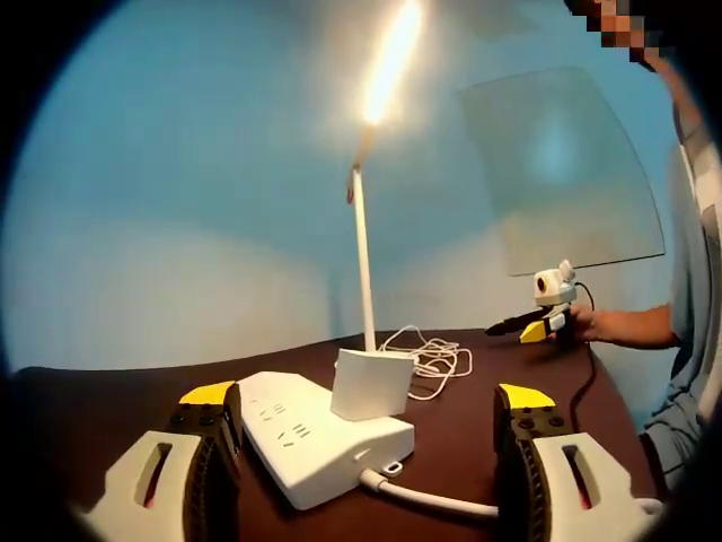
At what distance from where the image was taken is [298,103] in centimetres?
72.5

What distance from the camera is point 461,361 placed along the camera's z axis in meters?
0.360

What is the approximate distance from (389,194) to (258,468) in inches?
35.32

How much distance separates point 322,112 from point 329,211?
1.558ft

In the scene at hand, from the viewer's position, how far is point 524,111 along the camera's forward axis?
0.533 meters

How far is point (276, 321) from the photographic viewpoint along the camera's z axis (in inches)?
23.56

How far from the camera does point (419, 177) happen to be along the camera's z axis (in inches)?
31.53

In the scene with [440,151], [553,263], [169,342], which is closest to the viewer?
[169,342]

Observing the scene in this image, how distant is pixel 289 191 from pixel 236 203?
0.189 meters

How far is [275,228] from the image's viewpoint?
628 mm

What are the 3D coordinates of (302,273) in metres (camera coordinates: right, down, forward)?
(-0.193, -0.011, 0.688)

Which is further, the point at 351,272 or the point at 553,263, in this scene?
the point at 351,272

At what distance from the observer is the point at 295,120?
71.1cm

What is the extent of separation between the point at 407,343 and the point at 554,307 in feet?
1.205

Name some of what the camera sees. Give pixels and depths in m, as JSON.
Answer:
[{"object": "white power strip", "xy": [322, 435], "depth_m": 0.127}, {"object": "lamp", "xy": [363, 260], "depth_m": 0.432}, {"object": "white plug block", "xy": [373, 385], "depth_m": 0.162}]

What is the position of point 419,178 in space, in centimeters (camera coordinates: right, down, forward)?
(18.5, -35.6, 80.1)

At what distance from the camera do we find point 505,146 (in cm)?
59.9

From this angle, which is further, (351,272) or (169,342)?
(351,272)
